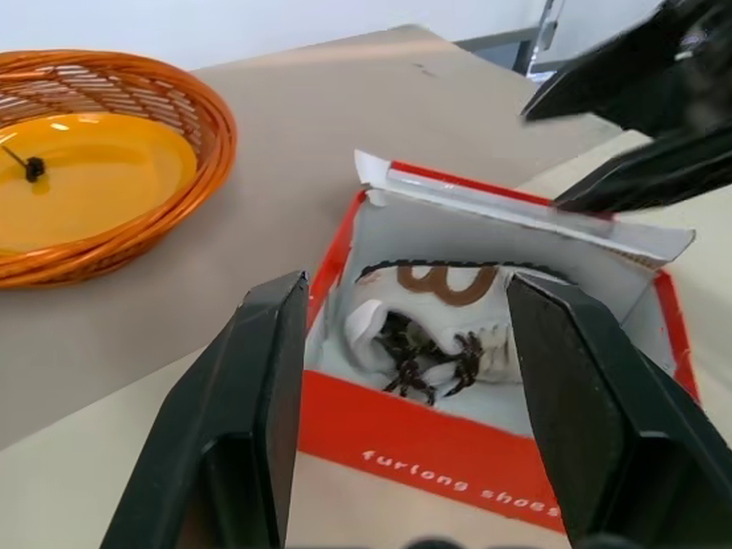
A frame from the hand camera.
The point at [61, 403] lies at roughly 29.9cm from the camera.
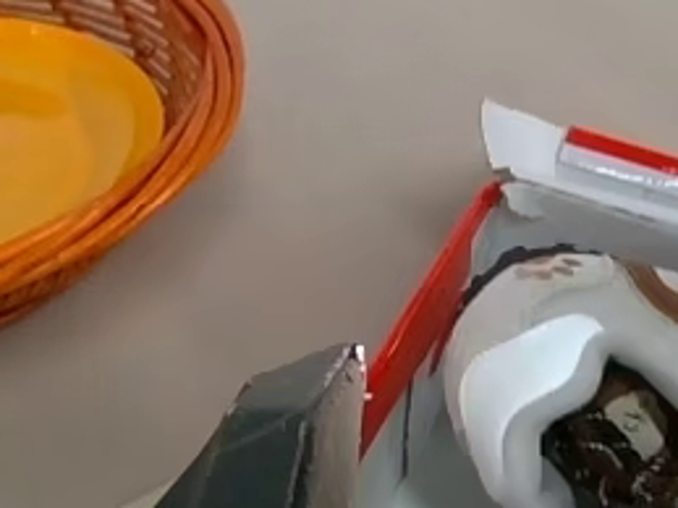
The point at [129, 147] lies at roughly 43.1cm from the camera.
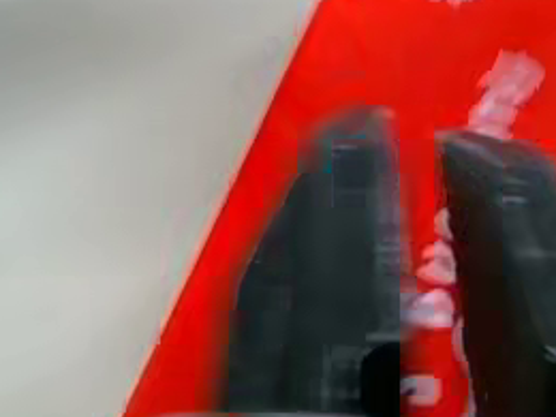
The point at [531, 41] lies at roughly 15.3cm from the camera.
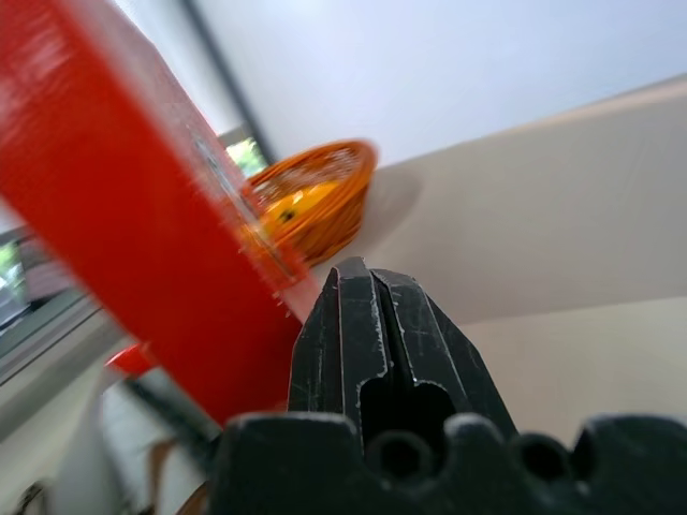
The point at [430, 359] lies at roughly 6.5cm from the camera.
